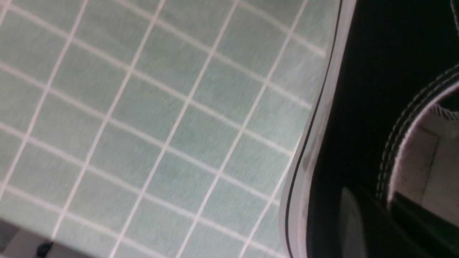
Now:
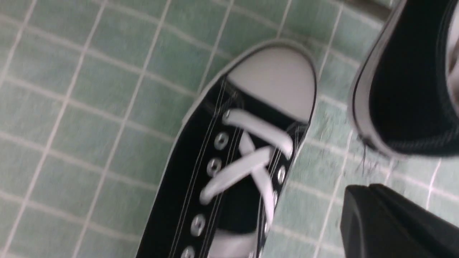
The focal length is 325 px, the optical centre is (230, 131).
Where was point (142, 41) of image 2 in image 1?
out of view
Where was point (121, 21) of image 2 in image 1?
out of view
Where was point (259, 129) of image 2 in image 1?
out of view
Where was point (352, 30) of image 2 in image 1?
out of view
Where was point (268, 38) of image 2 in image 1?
out of view
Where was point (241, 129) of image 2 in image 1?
out of view
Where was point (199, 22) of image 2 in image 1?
out of view
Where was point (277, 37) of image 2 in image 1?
out of view
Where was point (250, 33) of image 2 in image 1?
out of view
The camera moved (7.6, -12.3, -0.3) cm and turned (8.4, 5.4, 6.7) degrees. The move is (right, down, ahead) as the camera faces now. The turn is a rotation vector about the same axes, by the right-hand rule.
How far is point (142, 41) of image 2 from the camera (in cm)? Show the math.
Match in image 1: out of view, so can't triangulate
Depth by eye ≈ 26.0 cm
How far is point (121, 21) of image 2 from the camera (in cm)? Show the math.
Match in image 1: out of view, so can't triangulate
Depth by eye ≈ 25.7 cm
